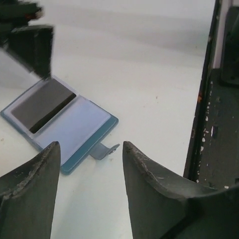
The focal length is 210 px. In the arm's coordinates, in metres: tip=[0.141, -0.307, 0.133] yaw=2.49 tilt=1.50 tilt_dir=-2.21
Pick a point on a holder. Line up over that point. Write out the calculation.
Holder: at (76, 128)
Where the gripper would land: (105, 197)
Gap right in the picture ≈ -0.036 m
Gap up in the picture ≈ 0.093 m
Picture right, in the arm's axes = (cos(yaw), sin(yaw)) = (cos(2.49), sin(2.49)) = (-0.795, 0.606)
Picture up, in the arm's axes = (-sin(yaw), cos(yaw)) = (-0.606, -0.795)
Move = gap right × picture right + gap up × picture up = -0.036 × (-0.795, 0.606) + 0.093 × (-0.606, -0.795) = (-0.028, -0.096) m
Target = tip + move = (0.141, -0.307) + (-0.028, -0.096) = (0.113, -0.403) m
Distance to move = √((-0.028)² + (-0.096)²) = 0.100 m
Lined up before moving (within 0.02 m)? 0.100 ≥ 0.02, so no
